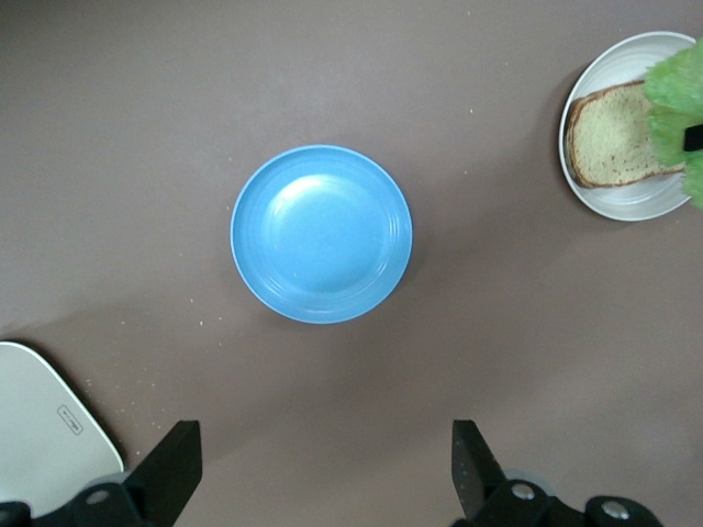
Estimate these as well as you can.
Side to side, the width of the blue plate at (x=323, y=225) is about twenty centimetres.
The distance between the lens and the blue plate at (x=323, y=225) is forty-eight centimetres.
